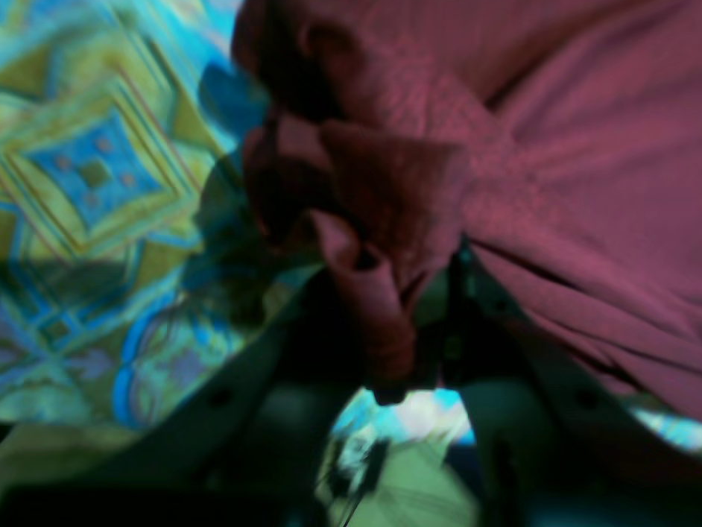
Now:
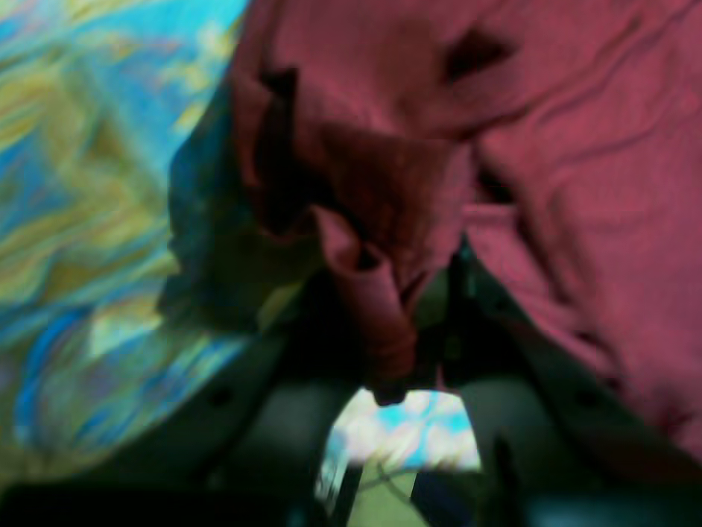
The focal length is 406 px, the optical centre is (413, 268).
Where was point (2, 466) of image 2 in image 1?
[105, 432]
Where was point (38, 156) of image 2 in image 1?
[114, 131]
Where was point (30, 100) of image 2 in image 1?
[101, 72]
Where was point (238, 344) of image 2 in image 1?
hidden
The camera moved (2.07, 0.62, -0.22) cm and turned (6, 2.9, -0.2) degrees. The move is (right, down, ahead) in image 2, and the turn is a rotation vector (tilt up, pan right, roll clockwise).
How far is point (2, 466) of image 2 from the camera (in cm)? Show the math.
Match in image 1: (105, 432)
Lens distortion: too large to triangulate
Estimated depth ≈ 13.4 cm
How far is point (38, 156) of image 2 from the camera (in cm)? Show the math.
Match in image 1: (114, 131)
Lens distortion: small
Corrected for the turn = (114, 131) rotated by (-6, -2.9, 0.2) degrees = (91, 171)
Parallax in x = 91 - 38 = 53 px
Pixels from centre = 91 - 413 = -322 px
Depth = (focal length · move right - pixels from centre · move ahead) / parallax = (406 · 2.07 - (-322) · (-0.22)) / 53 = (840.42 - 70.84) / 53 = 769.58 / 53 = 14.5 cm
